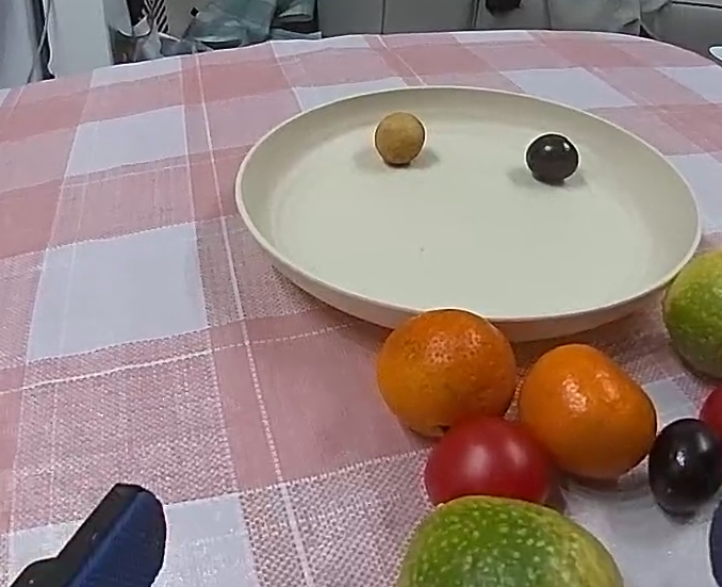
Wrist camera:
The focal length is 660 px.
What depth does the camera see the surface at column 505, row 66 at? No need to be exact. 46 cm
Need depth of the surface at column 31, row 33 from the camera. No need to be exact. 111 cm
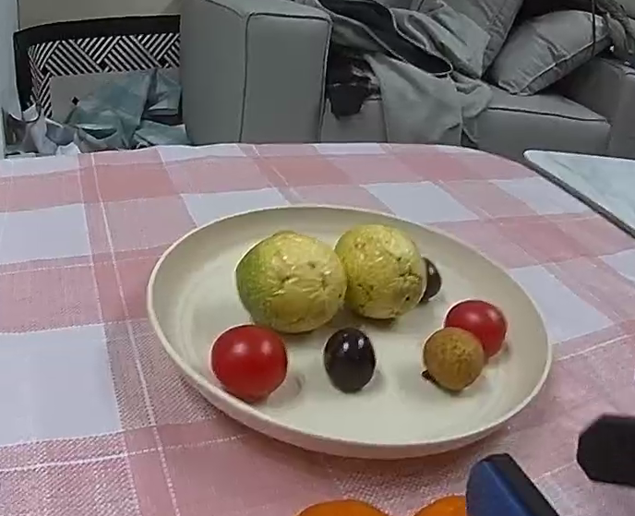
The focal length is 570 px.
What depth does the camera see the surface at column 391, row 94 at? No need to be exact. 121 cm
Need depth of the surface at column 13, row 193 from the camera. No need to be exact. 39 cm
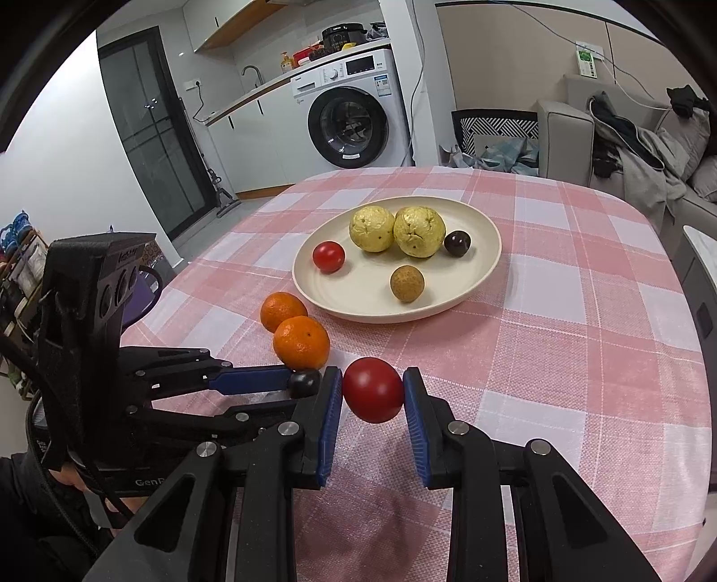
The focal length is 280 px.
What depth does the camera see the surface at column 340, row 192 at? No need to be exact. 44 cm
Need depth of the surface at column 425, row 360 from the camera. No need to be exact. 18 cm
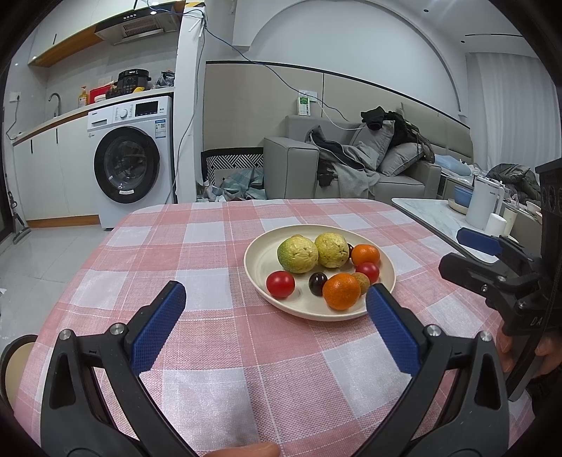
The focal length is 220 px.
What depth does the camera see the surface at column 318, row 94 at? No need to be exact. 166 cm
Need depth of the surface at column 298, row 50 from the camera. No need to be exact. 148 cm
